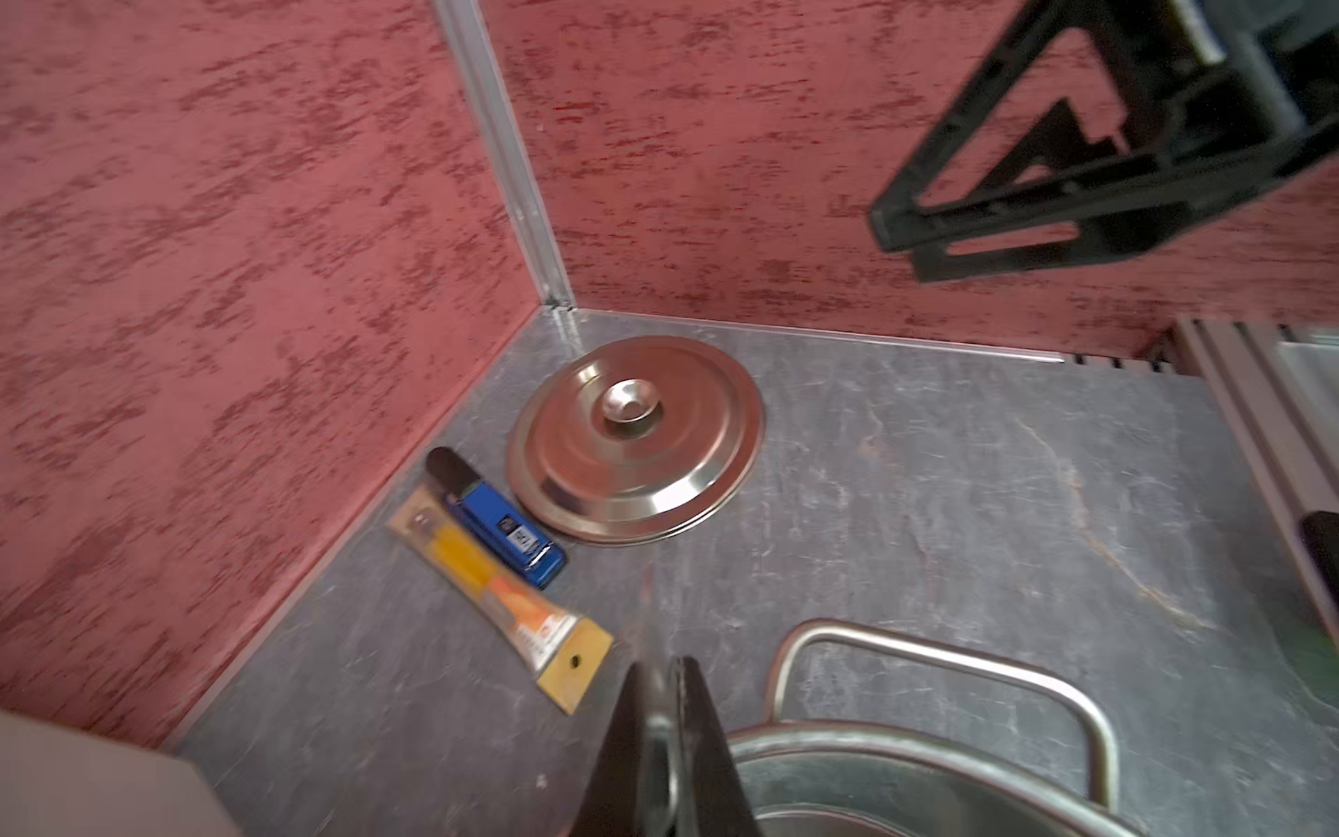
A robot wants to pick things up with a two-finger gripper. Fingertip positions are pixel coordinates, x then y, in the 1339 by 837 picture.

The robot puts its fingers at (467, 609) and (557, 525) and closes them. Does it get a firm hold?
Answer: Yes

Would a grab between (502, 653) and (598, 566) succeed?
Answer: No

